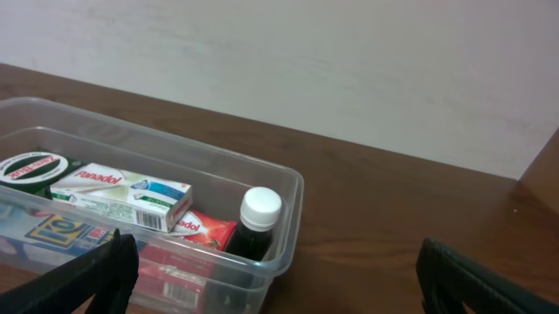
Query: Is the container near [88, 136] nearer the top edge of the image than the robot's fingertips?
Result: Yes.
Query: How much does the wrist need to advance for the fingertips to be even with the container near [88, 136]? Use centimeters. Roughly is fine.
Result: Approximately 22 cm.
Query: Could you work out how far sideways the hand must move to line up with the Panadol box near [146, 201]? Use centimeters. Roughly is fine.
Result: 12 cm to the left.
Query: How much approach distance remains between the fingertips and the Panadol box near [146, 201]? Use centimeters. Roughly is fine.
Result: Approximately 15 cm.
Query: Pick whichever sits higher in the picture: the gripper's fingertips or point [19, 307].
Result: The gripper's fingertips.
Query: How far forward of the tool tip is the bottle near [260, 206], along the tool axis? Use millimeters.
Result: Approximately 110 mm.
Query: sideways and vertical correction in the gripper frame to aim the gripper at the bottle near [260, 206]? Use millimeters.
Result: 13 mm to the left, 55 mm down.
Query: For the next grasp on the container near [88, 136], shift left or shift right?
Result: Left.
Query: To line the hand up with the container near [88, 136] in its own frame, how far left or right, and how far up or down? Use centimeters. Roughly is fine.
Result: 21 cm to the left, 4 cm down.
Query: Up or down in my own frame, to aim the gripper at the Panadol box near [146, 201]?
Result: Down.
